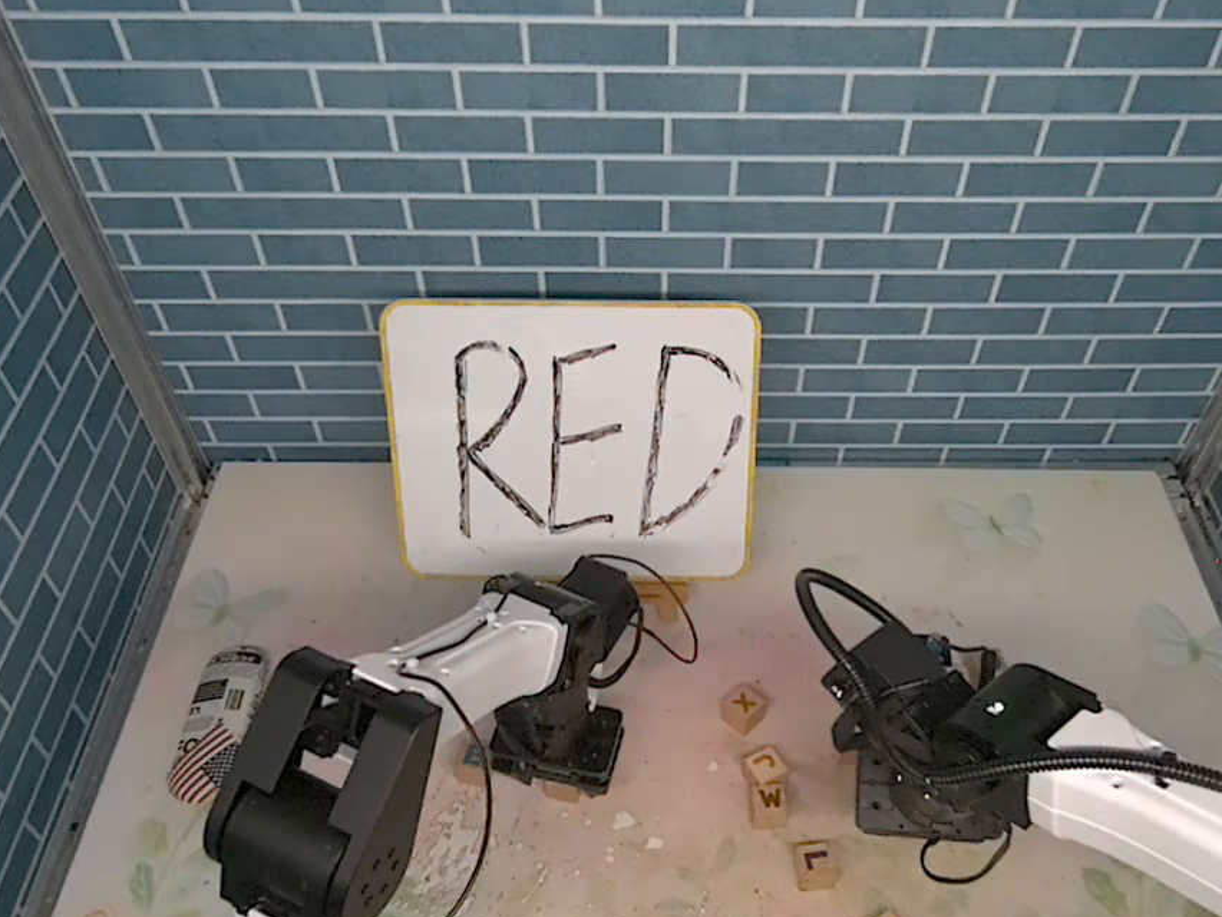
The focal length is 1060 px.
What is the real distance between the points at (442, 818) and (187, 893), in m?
0.222
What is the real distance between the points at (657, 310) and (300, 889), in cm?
60.3
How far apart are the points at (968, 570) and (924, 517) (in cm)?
8.3
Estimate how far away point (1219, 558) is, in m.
1.215
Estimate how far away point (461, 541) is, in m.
1.051
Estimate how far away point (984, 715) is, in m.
0.595
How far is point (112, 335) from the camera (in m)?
1.094
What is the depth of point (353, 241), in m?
1.044
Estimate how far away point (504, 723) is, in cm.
90.0
